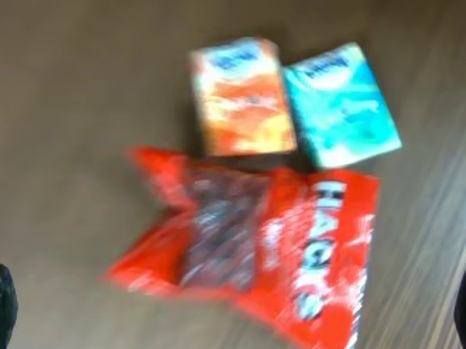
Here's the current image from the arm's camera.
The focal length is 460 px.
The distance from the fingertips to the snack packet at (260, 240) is 0.165 m.
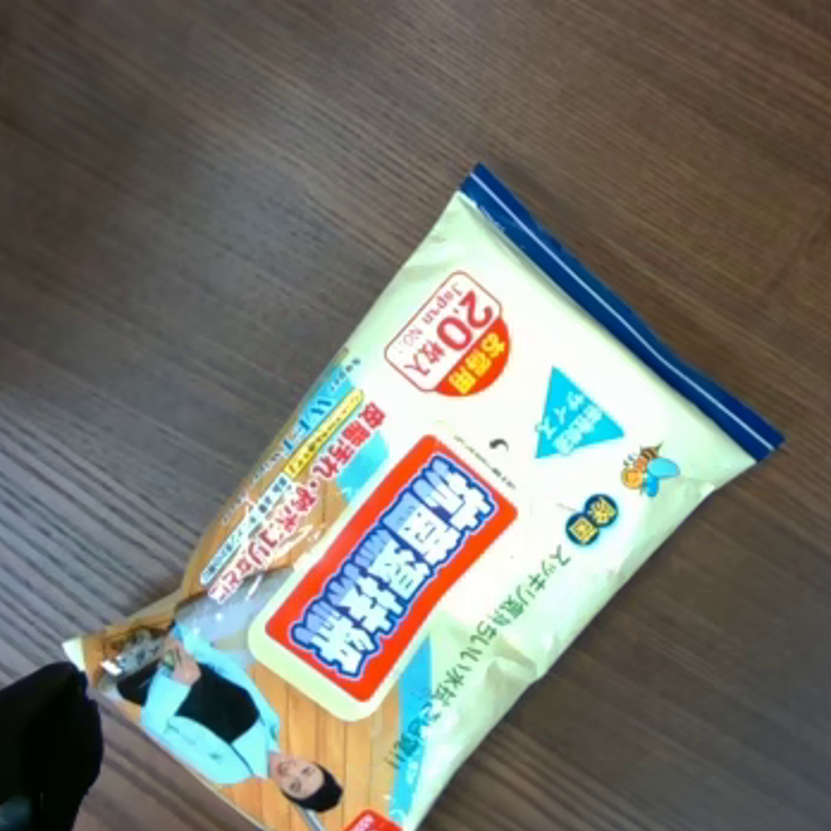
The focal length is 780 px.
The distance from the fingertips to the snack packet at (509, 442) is 0.162 m.
